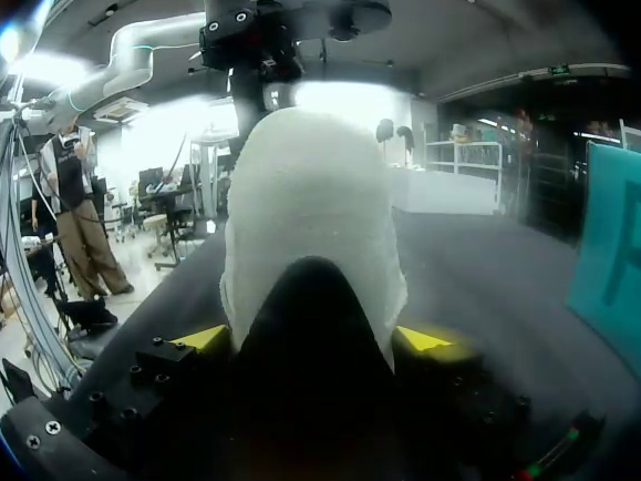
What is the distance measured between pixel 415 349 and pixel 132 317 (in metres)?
0.206

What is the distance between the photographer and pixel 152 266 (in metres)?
2.038

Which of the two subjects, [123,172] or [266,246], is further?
[123,172]

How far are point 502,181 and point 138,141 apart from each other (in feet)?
21.993

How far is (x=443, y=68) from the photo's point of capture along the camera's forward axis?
10.367 feet

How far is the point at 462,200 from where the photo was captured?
505mm

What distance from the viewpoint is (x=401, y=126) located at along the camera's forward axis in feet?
14.800

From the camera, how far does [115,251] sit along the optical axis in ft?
8.325

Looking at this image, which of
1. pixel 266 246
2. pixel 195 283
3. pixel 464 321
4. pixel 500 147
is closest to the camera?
pixel 266 246

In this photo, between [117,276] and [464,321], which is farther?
[117,276]

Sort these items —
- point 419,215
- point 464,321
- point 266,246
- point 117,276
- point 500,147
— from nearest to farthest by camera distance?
point 266,246 → point 464,321 → point 419,215 → point 117,276 → point 500,147

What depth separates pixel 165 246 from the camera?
2.612 meters

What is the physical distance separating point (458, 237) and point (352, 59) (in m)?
5.201

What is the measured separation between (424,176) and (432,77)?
16.714 feet

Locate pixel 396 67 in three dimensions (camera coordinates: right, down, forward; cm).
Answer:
(174.2, -390.9, 399.8)

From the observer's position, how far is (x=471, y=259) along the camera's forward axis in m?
0.244

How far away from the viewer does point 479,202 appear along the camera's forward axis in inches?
20.13

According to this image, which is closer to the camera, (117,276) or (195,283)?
(195,283)

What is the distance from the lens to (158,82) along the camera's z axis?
3131 millimetres

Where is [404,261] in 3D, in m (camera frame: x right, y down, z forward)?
(0.094, 0.022, 0.248)

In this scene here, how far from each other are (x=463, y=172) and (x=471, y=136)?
2.242 ft

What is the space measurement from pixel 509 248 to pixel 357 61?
5.318 meters

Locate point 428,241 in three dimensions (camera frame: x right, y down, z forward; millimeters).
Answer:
(157, 0, 314)
